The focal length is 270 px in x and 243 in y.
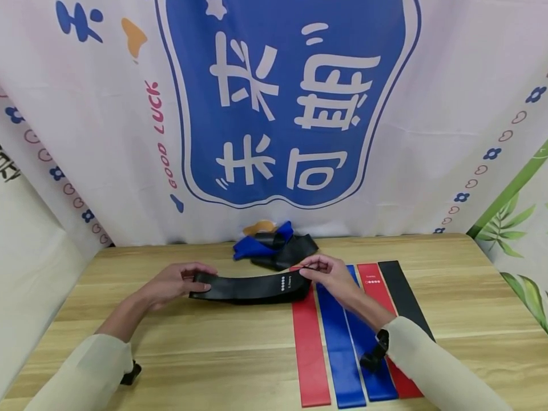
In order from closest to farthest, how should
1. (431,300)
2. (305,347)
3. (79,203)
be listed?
(305,347), (431,300), (79,203)

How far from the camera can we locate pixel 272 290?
1.825ft

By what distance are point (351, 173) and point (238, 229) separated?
0.32 m

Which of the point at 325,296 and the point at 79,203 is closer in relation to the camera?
the point at 325,296

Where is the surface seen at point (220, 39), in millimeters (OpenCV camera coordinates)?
(-77, -270, 410)

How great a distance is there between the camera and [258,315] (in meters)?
0.58

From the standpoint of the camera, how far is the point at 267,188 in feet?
2.09

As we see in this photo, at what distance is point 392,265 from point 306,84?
51.1cm

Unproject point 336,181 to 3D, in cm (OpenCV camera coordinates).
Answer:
(14.0, -5.9, 60.9)

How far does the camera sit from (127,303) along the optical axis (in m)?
0.47

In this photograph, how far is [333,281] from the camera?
0.50 metres

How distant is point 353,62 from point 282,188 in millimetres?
313

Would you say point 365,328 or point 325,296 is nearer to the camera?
point 365,328

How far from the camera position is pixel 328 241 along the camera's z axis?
29.23 inches

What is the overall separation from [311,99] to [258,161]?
0.19m

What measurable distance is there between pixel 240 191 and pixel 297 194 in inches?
5.01

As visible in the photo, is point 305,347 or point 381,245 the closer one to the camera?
point 305,347

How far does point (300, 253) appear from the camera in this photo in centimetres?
68.4

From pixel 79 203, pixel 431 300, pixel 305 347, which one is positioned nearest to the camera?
pixel 305 347

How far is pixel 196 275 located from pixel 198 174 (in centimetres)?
23.1

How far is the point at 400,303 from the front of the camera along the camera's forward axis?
0.58 metres

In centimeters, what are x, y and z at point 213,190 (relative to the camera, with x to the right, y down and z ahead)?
(-13.0, -3.7, 60.5)

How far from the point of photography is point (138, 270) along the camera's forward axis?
672 mm
